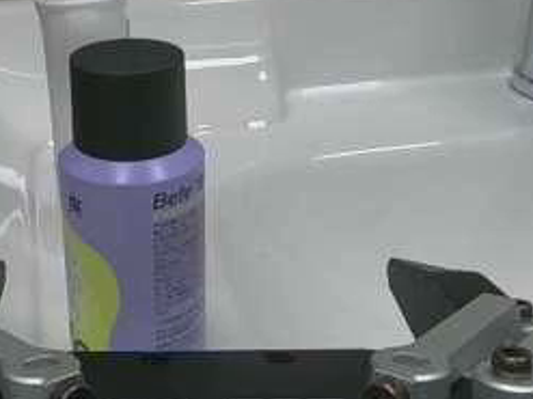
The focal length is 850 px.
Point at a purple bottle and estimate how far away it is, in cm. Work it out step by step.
Pixel: (134, 162)
Endpoints: (61, 195), (203, 195)
Size in the image = 203 - 61 = 142 px
Physical size ≈ 4.2 cm
Distance = focal length · physical size / size in the image = 850 · 4.2 / 142 = 25.1 cm
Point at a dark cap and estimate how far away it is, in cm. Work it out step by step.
Pixel: (124, 80)
Endpoints: (71, 102), (183, 98)
Size in the image = √((183 - 71)² + (102 - 98)²) = 112 px
Physical size ≈ 3.2 cm
Distance = focal length · physical size / size in the image = 850 · 3.2 / 112 = 24.3 cm
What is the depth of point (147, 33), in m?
0.538
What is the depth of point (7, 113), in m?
0.505
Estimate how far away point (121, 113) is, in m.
0.239
